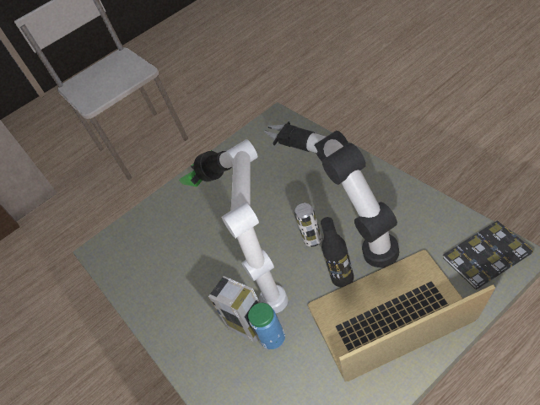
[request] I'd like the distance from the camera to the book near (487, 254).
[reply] 138 cm from the camera.
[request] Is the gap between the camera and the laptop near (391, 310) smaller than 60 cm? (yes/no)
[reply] no
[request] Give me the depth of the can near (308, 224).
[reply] Close to 148 cm.
